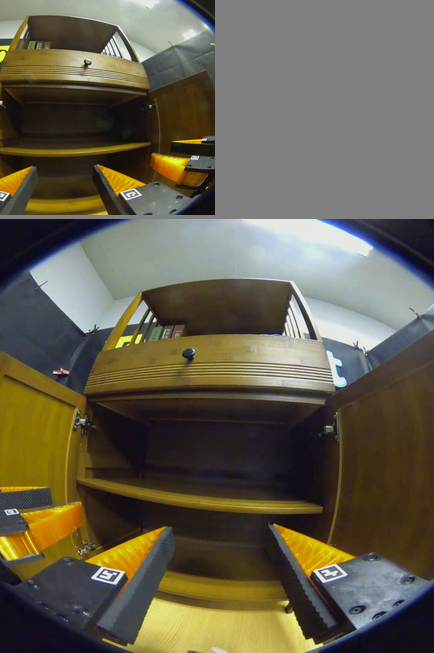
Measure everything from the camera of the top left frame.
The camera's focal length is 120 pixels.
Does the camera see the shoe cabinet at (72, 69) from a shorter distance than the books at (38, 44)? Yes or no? yes
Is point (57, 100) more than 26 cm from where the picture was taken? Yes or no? yes
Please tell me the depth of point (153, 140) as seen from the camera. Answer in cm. 44 cm
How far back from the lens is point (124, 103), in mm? 650 mm
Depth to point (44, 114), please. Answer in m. 0.59 m
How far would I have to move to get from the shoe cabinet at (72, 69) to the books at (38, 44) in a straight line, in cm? 46 cm
